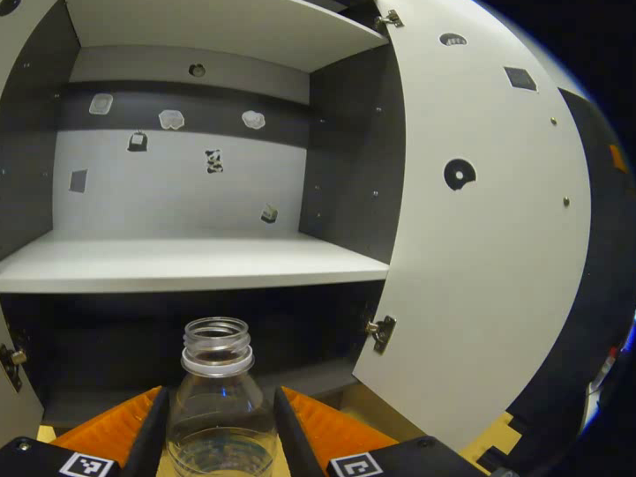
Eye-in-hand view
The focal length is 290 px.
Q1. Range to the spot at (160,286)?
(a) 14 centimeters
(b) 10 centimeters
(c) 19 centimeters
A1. (c) 19 centimeters

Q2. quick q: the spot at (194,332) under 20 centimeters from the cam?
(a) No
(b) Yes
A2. (b) Yes

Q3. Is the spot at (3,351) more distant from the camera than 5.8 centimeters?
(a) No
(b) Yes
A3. (b) Yes

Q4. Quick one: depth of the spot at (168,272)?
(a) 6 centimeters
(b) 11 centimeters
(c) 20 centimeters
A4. (c) 20 centimeters

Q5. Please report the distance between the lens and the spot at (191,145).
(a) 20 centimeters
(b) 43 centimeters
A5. (b) 43 centimeters

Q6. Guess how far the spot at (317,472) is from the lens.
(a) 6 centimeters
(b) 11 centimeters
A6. (a) 6 centimeters

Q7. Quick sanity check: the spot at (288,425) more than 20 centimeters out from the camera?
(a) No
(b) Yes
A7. (a) No

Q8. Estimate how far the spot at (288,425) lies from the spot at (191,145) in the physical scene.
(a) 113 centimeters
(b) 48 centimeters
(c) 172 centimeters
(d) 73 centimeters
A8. (b) 48 centimeters

